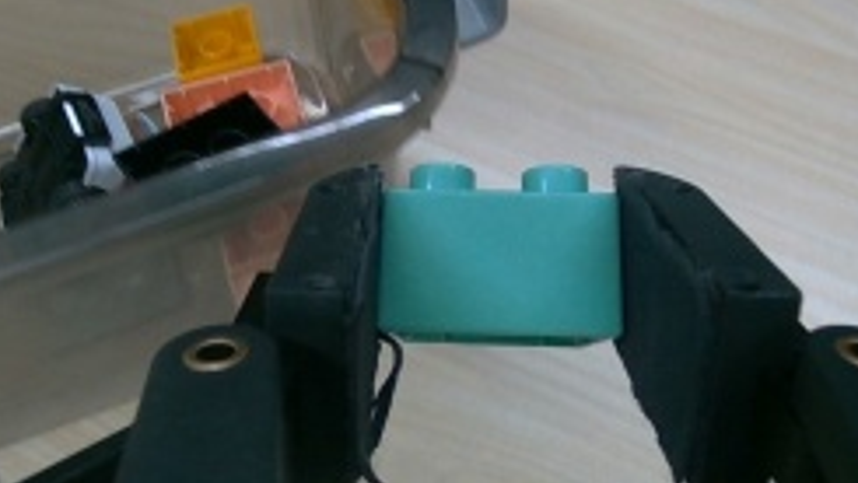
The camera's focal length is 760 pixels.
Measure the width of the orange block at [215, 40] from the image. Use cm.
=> Somewhere near 3.1 cm.
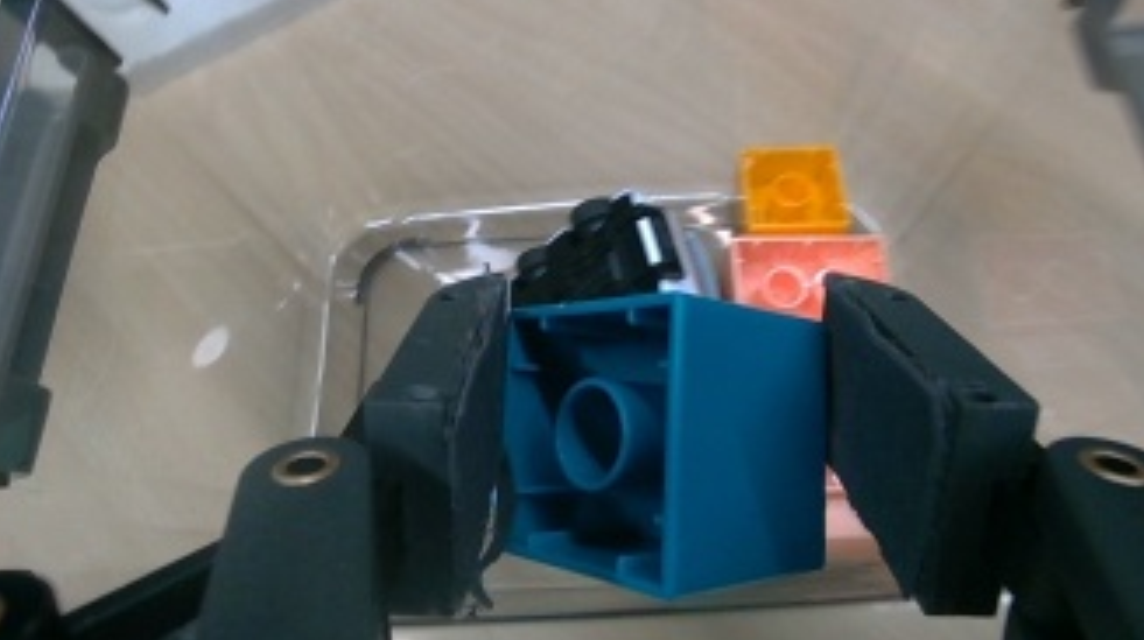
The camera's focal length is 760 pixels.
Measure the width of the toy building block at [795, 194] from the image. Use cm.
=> Somewhere near 3.2 cm.
